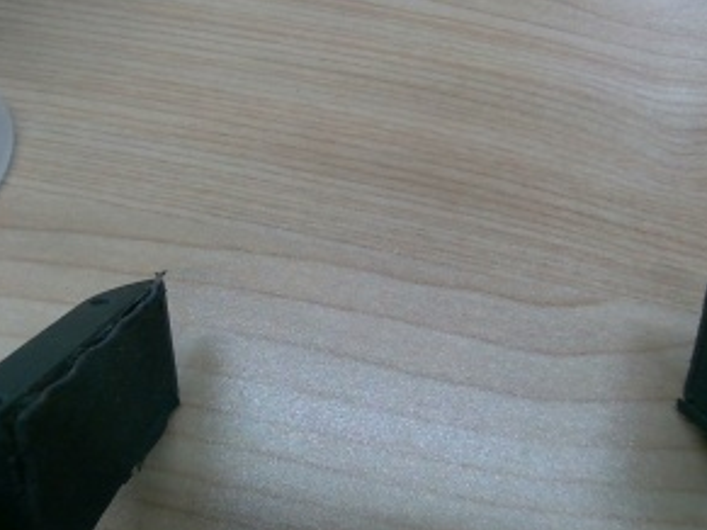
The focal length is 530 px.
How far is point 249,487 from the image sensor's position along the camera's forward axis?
3.44 inches

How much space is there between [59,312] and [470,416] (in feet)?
0.26

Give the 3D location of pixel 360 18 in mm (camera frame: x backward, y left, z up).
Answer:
(-139, -2, 65)

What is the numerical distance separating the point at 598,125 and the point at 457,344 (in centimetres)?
6.4

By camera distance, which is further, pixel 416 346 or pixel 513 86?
pixel 513 86

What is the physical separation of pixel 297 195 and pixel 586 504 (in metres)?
0.08

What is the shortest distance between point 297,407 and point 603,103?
0.321 ft

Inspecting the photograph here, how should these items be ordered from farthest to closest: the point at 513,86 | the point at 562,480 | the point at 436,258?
the point at 513,86
the point at 436,258
the point at 562,480

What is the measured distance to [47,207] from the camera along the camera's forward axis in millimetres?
116

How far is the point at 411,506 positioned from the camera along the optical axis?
3.32 inches

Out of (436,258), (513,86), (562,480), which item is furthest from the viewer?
(513,86)

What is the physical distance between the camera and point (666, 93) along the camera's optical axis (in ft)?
0.40

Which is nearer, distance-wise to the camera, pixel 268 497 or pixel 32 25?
pixel 268 497

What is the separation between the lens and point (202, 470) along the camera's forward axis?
0.293ft

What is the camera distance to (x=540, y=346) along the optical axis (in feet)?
0.31

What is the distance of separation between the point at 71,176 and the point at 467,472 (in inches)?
4.06

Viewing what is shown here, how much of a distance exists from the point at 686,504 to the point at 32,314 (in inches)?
4.76

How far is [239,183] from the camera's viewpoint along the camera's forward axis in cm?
11.6

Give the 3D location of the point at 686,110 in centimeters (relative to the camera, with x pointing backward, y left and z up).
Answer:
(-11.9, -7.8, 3.6)

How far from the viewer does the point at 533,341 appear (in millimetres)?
96

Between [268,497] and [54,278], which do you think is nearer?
[268,497]

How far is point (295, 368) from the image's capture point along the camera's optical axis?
3.79 inches

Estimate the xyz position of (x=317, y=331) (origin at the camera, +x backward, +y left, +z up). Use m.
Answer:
(-0.099, 0.007, -0.012)
